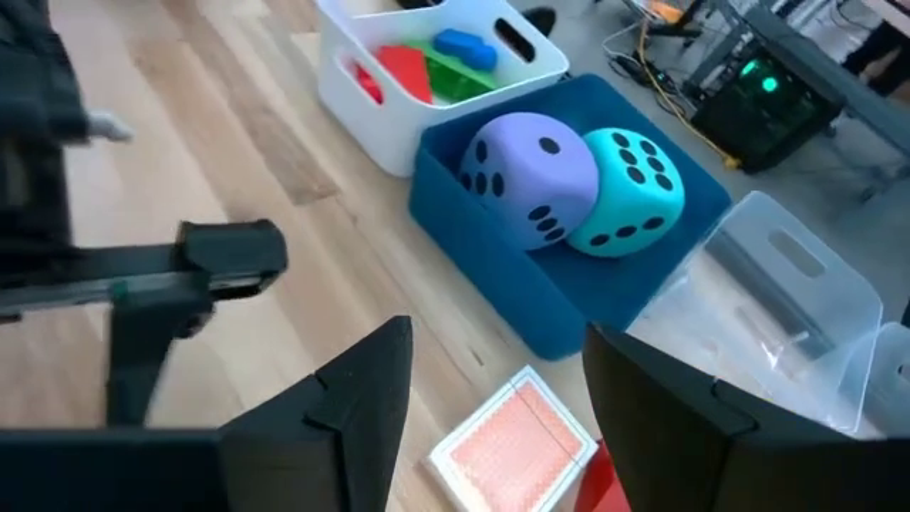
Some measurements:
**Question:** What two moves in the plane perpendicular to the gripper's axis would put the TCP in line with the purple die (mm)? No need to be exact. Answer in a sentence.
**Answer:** To face the purple die head-on, the hand should translate 38 mm to the right and 5 mm up.

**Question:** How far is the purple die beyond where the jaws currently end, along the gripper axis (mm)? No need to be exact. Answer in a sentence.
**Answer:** The fingertips would draw level with the purple die after a forward move of 217 mm.

